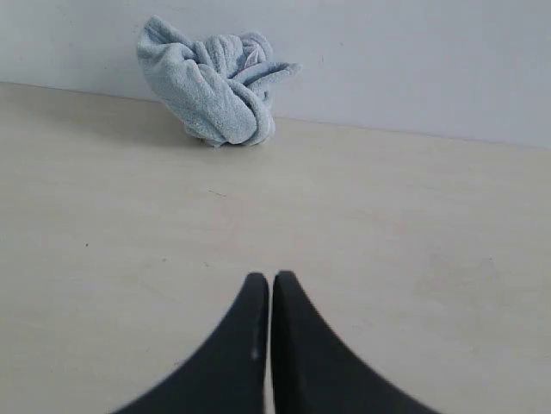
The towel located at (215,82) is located 42.6 centimeters from the end effector's fingertips.
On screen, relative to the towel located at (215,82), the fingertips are lower.
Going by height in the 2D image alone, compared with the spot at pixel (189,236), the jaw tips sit lower.
